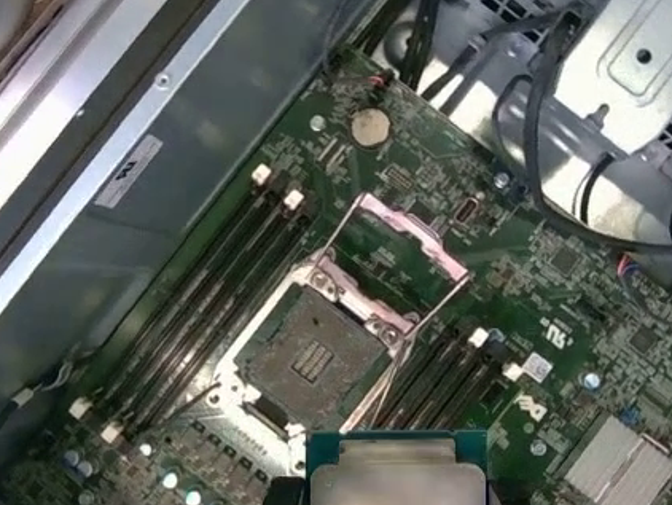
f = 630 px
**Question:** What is the depth value of the surface at (x=648, y=125)?
(1) 12 centimeters
(2) 25 centimeters
(3) 5 centimeters
(4) 52 centimeters
**Answer:** 2

**Question:** How far does the camera sit from the surface at (x=0, y=148)?
(1) 18 centimeters
(2) 5 centimeters
(3) 9 centimeters
(4) 36 centimeters
**Answer:** 4

**Question:** how far away is the surface at (x=35, y=389) from the camera in this shot
(1) 130 centimeters
(2) 30 centimeters
(3) 62 centimeters
**Answer:** 2

